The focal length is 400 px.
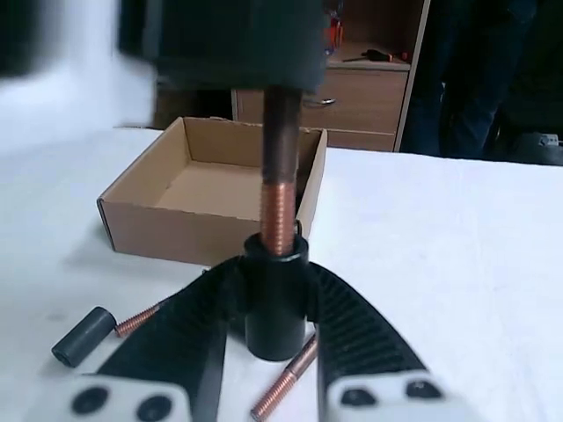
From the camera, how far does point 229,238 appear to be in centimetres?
27.9

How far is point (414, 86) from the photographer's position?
1333 millimetres

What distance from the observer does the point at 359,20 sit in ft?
4.630

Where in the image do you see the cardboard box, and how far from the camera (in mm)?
(176, 232), 284 mm

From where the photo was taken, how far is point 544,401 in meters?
0.219

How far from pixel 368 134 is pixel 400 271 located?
1.080 meters

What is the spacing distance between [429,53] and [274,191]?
4.358 feet

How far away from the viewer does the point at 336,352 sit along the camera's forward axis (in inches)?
3.55

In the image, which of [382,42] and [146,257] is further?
[382,42]

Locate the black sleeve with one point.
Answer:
(276, 308)

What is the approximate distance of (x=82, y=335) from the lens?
0.756 ft

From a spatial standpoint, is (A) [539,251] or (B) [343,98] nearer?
(A) [539,251]

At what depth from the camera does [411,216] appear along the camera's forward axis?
35.9 cm

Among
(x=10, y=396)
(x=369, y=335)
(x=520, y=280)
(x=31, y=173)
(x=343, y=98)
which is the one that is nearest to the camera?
(x=369, y=335)

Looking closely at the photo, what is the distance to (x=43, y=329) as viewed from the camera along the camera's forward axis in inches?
9.91

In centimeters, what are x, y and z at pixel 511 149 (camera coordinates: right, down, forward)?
(122.5, -34.1, 221.1)

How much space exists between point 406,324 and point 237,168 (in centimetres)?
23.9

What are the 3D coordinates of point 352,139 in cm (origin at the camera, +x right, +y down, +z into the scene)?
(20.7, -24.3, 133.8)

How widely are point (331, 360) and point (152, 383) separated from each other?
37 mm
